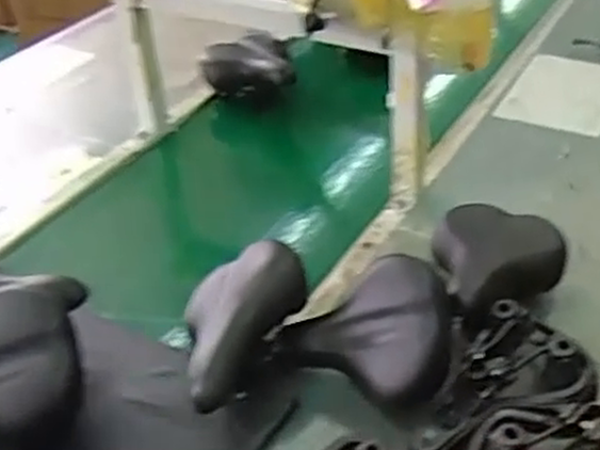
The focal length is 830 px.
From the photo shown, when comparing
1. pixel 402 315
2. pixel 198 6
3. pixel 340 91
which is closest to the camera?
pixel 402 315

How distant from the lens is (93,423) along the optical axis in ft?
3.228

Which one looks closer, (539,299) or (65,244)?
(539,299)

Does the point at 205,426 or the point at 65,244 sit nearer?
the point at 205,426

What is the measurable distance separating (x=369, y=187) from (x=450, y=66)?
0.738m

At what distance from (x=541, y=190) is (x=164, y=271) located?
0.776m

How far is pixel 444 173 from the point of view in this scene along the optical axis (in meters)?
1.361

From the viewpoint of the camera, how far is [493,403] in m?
0.935

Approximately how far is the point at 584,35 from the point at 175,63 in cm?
86.3

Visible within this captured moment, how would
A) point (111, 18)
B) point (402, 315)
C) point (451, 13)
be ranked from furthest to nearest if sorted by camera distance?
point (111, 18) > point (451, 13) > point (402, 315)

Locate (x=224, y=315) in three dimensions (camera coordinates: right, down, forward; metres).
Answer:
(-0.100, 0.120, 1.116)

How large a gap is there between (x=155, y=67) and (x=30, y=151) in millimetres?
278

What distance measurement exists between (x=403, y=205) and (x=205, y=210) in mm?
537

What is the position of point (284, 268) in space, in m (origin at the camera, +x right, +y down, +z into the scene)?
(-0.019, 0.055, 1.059)

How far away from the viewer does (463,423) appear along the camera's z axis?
92.0cm

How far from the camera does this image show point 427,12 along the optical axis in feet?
3.584

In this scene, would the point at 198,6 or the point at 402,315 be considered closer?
the point at 402,315

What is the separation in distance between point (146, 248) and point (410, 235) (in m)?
0.602

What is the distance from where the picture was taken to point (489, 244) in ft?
3.534

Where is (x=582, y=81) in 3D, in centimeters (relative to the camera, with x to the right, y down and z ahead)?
(55.9, -28.4, 159.2)

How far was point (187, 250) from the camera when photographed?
5.590ft

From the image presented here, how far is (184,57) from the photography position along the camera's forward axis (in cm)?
167.4

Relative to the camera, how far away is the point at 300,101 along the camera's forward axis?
1704mm
